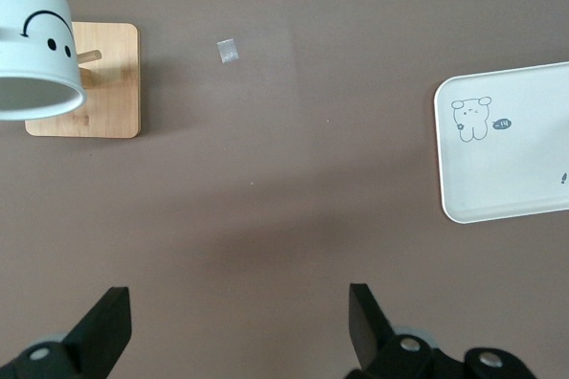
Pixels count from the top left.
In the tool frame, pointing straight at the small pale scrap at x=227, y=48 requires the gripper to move up.
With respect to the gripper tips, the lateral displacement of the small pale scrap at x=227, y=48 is 4.4 centimetres to the left.
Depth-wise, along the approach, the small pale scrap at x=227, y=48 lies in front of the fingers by 38.0 centimetres.
